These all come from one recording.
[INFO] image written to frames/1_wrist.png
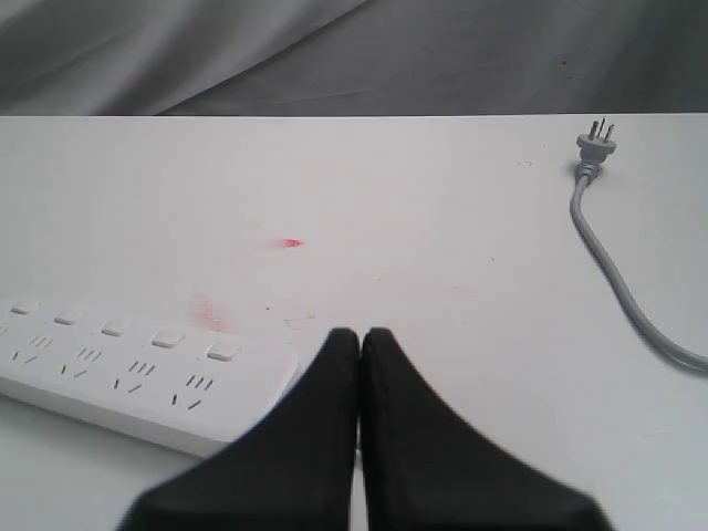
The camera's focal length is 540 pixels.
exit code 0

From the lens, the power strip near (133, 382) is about 321 mm away.
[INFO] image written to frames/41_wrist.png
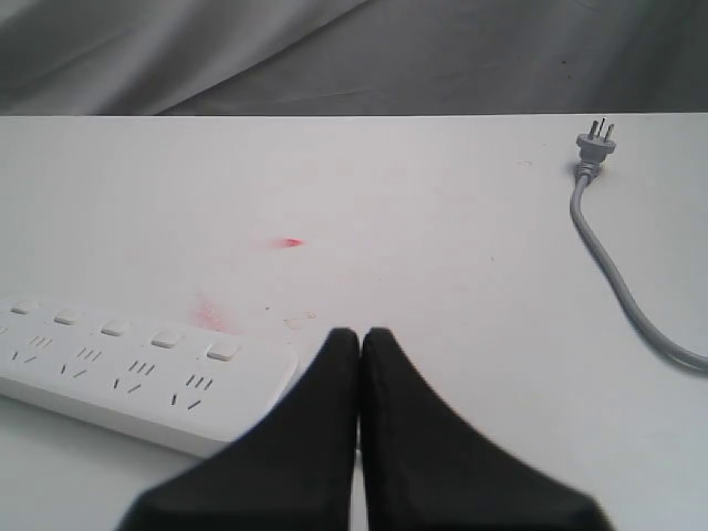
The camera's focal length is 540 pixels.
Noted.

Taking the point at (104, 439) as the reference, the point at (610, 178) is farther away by 189 mm.
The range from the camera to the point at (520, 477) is 62 mm.
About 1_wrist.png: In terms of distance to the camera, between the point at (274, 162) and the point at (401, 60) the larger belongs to the point at (401, 60).
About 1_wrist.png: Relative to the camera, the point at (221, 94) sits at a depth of 1294 mm.
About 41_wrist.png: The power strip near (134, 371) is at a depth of 329 mm.
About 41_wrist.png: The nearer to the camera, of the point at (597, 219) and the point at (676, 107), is the point at (597, 219).
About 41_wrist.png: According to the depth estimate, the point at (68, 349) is 352 mm from the camera.
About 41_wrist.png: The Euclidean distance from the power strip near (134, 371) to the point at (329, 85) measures 1005 mm.
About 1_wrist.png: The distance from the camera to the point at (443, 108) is 1219 mm.
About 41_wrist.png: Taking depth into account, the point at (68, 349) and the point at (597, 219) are 413 mm apart.
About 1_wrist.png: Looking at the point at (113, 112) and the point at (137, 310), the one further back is the point at (113, 112).
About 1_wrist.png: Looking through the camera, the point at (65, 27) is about 1259 mm away.
